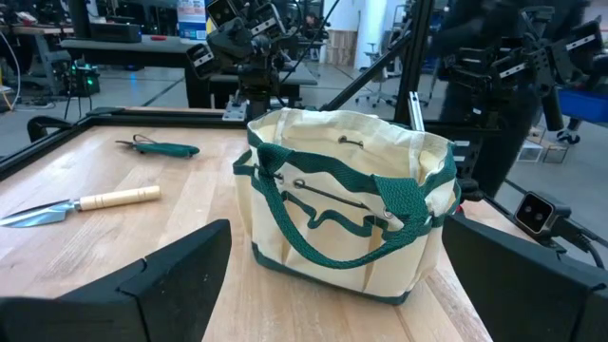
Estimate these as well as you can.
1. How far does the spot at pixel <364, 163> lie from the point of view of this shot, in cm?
I'd say 33.4 centimeters.
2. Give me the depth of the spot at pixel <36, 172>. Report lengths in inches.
About 18.5 inches.
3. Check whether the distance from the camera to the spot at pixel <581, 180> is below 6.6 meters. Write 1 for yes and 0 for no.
1
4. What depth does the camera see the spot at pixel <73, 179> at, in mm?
458 millimeters from the camera.
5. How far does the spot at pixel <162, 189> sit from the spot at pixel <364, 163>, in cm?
Best guess: 30.1 centimeters.
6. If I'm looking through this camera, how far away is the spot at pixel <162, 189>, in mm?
Estimated at 452 millimeters.
